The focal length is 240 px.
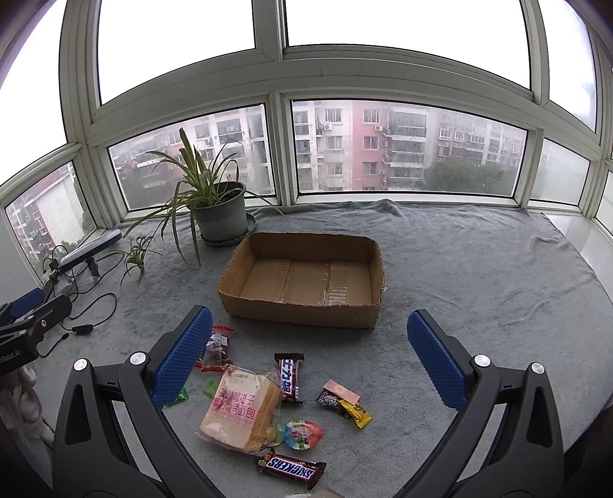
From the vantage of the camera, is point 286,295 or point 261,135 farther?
point 261,135

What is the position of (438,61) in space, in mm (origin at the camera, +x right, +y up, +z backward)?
(357, 493, -426)

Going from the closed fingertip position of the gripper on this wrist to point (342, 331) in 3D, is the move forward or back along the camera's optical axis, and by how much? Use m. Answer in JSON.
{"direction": "forward", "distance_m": 0.221}

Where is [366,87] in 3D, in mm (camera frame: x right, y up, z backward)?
(142, 372, -468)

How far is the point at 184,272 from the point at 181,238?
6.34 inches

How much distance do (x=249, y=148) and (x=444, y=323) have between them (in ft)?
2.12

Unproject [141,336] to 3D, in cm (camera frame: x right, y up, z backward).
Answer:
(-31.2, -17.7, -33.9)

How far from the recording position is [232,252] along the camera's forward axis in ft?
1.76

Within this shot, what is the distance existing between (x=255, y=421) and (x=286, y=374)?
0.09 m

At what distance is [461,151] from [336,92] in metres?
0.44

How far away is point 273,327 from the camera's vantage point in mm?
364

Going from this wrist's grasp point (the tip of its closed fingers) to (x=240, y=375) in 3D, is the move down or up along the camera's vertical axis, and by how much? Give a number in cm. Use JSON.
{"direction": "down", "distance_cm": 12.8}

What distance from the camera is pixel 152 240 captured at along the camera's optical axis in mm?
602

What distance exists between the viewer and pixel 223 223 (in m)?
0.52

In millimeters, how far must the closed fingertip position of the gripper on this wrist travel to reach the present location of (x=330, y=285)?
296

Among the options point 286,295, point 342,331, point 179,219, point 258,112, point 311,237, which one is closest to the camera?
point 342,331

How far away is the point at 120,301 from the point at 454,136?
101.0 centimetres

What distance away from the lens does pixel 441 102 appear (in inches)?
18.99

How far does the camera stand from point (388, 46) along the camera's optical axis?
437mm

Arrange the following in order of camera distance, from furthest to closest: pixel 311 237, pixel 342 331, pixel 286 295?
pixel 311 237 → pixel 286 295 → pixel 342 331

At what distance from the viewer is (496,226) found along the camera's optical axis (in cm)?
54.7

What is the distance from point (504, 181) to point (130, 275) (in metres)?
1.24

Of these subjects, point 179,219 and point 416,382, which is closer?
point 416,382

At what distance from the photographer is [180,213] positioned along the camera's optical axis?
27.94 inches

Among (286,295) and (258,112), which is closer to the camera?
(286,295)

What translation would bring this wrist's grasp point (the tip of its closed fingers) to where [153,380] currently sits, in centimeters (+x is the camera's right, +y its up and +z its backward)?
(-5.5, -1.2, 7.0)

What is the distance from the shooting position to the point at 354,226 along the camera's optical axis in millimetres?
587
